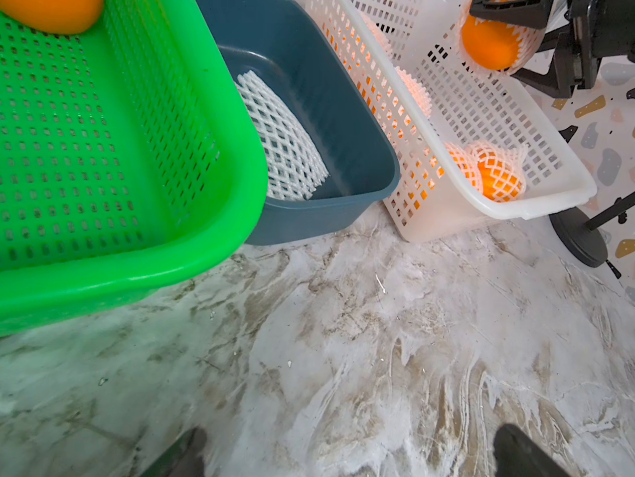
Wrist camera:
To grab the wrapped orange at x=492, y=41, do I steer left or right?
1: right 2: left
1: right

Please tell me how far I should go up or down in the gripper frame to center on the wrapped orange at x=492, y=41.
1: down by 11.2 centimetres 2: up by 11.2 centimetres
2: up by 11.2 centimetres

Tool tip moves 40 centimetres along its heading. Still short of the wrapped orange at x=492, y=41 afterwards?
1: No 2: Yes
1: No

